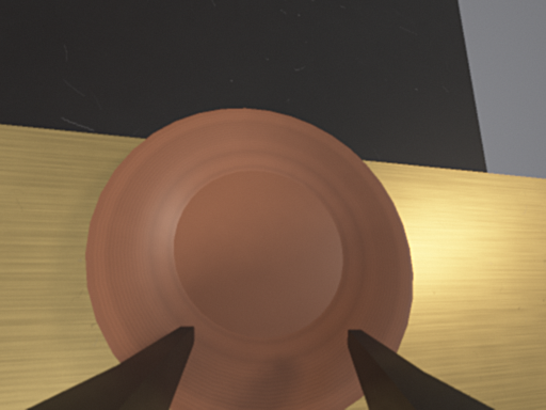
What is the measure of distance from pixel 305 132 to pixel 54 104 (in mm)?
151

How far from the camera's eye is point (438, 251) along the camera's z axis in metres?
0.212

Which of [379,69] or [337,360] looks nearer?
[337,360]

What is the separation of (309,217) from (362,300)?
55 millimetres

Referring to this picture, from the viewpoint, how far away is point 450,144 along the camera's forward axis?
0.266 metres

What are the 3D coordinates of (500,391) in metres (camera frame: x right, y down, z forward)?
(0.129, 0.105, 0.181)

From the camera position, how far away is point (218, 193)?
184 mm

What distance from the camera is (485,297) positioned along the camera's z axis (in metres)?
0.206

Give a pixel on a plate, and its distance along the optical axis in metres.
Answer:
[250,259], 0.172 metres

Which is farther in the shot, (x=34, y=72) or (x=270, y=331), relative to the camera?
(x=34, y=72)

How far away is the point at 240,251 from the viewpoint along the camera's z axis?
17.2 cm

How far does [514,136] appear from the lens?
4.487 feet

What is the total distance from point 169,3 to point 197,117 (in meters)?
0.130

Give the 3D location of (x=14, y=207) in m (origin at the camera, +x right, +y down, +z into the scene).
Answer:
(-0.126, 0.001, 0.156)

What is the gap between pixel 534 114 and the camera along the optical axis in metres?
1.481

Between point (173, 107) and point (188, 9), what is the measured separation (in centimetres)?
10.1

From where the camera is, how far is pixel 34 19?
21.1 centimetres

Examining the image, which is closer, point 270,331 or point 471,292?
point 270,331
